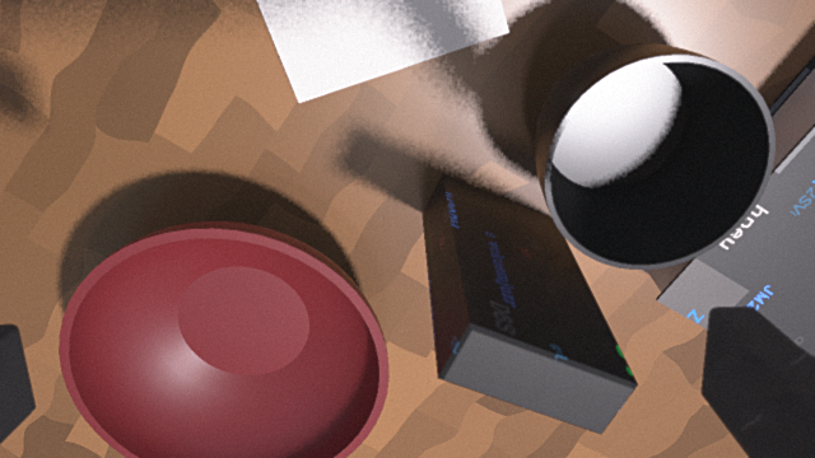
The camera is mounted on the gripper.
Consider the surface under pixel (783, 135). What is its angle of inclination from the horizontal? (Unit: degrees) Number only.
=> 90
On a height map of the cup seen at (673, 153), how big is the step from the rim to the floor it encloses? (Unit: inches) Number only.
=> 1.3
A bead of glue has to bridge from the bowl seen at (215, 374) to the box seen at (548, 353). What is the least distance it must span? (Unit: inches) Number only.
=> 0.8
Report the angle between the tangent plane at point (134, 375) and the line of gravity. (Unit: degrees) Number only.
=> 48
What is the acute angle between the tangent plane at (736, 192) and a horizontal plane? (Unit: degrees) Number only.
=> 87
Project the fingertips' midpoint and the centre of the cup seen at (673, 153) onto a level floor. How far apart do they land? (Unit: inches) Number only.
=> 2.5
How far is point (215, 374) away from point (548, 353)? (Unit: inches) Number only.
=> 4.8
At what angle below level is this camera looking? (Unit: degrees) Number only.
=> 64
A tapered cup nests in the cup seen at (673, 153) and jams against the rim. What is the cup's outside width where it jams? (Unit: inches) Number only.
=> 1.8
